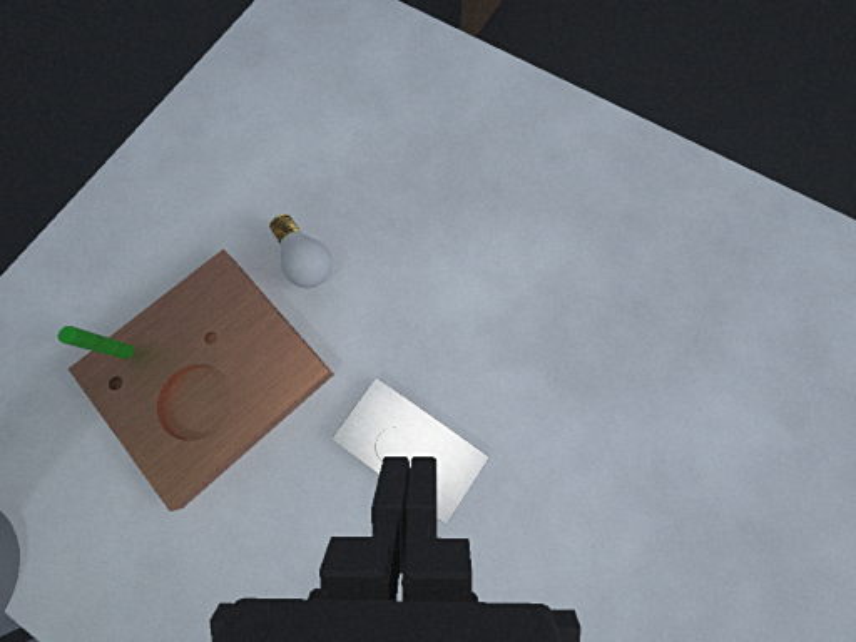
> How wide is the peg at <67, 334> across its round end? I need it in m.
0.010 metres
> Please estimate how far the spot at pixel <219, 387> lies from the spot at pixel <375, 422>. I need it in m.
0.105 metres
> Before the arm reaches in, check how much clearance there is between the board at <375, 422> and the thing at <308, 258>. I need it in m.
0.073 metres
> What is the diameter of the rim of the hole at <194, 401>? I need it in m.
0.047 metres
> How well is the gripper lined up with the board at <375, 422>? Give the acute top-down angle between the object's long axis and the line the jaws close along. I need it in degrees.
34°
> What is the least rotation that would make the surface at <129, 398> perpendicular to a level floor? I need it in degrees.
90°
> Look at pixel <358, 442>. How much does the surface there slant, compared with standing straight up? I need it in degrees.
90°
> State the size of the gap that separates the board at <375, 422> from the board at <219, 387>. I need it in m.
0.025 metres
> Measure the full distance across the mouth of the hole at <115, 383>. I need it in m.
0.009 metres
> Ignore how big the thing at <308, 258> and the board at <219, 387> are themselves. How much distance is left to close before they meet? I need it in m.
0.019 metres
